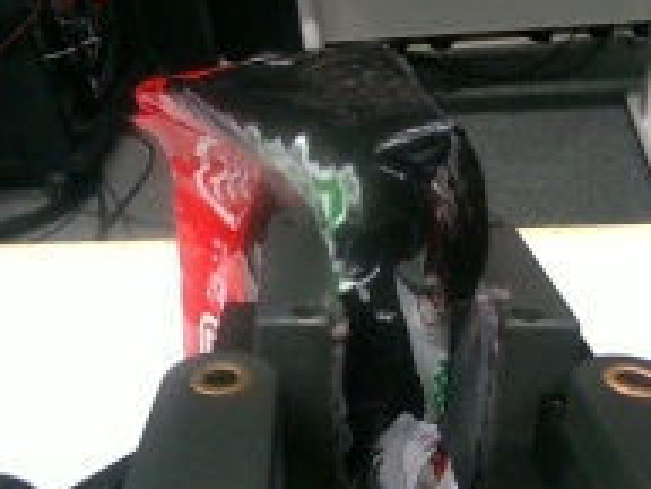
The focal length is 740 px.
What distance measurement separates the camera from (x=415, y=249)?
84 millimetres

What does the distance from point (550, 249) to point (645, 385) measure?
1.147 ft

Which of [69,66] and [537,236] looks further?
[69,66]

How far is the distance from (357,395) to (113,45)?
2129mm

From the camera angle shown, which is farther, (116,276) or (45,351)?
(116,276)

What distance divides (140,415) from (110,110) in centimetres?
175.5

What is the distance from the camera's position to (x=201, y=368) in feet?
0.242

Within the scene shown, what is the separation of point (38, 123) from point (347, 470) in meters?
1.699

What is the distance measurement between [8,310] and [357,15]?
1.446m

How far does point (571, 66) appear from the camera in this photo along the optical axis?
6.785 feet

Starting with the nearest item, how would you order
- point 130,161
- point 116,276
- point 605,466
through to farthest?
point 605,466 → point 116,276 → point 130,161

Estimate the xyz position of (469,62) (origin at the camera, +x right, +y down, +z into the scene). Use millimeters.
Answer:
(419, -531, 2153)

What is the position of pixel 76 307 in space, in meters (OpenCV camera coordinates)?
(-0.142, 0.035, 0.416)

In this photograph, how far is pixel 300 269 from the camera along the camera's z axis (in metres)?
0.087

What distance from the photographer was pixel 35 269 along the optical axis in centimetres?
44.9

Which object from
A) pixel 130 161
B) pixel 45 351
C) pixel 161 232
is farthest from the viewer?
pixel 130 161

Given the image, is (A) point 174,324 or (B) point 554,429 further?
(A) point 174,324

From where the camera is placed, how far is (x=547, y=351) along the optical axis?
0.078 m

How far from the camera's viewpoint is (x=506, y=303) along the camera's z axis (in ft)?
0.265

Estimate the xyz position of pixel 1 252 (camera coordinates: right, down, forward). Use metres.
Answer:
(-0.209, 0.005, 0.469)

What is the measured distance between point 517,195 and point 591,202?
154 mm

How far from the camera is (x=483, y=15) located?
1.687 m

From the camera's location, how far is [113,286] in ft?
1.402
